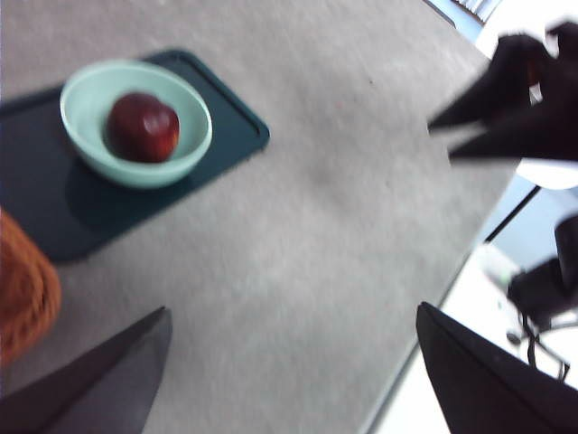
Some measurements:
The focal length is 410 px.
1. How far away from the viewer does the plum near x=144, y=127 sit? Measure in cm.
35.1 cm
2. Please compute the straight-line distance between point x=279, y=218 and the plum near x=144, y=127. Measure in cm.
15.5 cm
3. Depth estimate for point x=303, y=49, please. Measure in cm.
60.4 cm
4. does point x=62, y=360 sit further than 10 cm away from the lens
Yes
